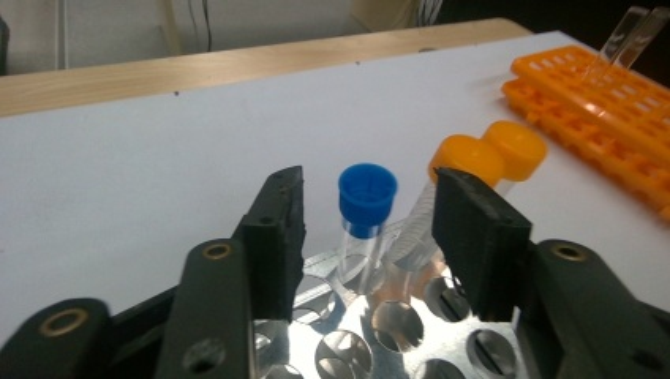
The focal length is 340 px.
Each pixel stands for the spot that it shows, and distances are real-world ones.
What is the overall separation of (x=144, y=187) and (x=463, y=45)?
487mm

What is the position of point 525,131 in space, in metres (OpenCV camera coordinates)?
(0.065, -0.020, 0.117)

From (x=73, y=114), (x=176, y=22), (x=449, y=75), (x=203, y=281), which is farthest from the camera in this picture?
(x=176, y=22)

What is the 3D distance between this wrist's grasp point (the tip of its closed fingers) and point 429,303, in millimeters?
42

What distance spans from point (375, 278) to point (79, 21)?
2.259 meters

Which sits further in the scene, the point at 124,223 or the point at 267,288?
the point at 124,223

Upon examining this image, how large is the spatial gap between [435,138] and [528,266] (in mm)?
265

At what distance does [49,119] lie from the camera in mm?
267

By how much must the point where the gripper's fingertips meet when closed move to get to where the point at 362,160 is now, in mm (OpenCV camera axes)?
(14, -32, 173)

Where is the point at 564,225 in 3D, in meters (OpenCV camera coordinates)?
(0.182, 0.028, 0.269)

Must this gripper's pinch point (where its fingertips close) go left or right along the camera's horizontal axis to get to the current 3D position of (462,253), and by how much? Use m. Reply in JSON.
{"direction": "right", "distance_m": 0.021}

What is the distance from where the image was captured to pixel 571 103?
0.316m

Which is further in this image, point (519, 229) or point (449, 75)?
point (449, 75)

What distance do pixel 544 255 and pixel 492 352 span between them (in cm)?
6.2

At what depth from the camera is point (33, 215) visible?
209mm

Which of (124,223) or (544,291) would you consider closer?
(544,291)

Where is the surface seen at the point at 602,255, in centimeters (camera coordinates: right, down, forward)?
(19.9, 4.9, 25.3)

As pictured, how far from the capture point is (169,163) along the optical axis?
0.830 feet

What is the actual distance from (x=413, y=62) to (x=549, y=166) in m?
0.198

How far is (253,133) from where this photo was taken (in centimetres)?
28.9

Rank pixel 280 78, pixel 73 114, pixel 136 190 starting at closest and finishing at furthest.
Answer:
pixel 136 190 → pixel 73 114 → pixel 280 78

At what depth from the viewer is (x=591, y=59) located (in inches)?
14.93

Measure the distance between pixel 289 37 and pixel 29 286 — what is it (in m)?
1.894

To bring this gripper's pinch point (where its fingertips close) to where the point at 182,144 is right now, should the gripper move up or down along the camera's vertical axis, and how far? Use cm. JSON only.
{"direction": "up", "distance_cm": 4.3}

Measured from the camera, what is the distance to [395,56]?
46.7 centimetres

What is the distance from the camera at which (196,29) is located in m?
1.388

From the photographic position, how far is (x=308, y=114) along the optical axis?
0.318 meters
